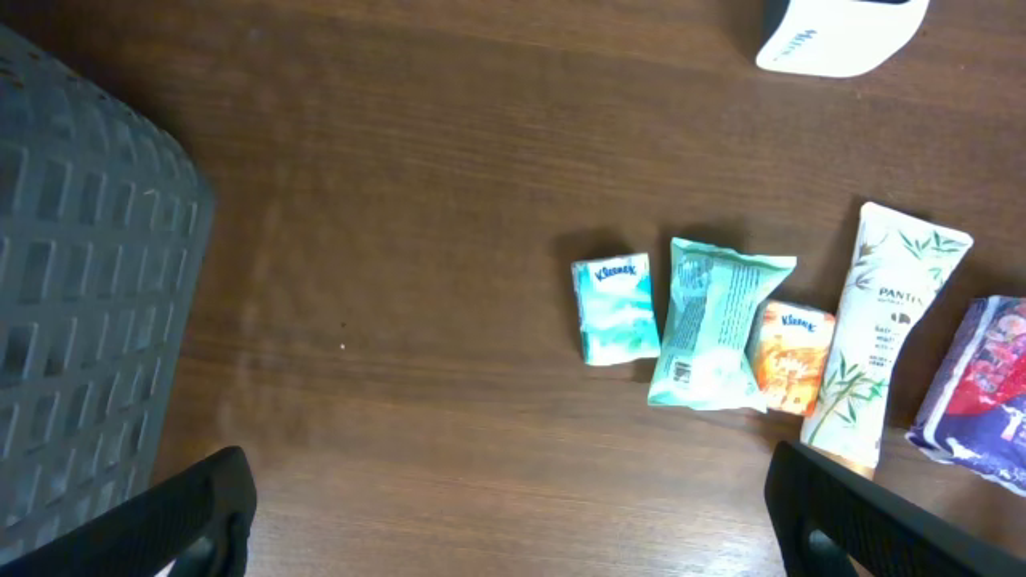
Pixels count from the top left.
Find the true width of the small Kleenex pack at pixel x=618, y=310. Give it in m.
about 0.053m
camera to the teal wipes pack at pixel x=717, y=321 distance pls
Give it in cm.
about 35.6cm
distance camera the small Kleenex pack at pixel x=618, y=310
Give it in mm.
about 365mm
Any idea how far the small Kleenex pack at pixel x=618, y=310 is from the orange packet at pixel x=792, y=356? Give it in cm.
about 13.4cm
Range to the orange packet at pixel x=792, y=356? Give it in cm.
about 37.5cm
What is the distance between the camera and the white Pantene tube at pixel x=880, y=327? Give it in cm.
about 36.0cm
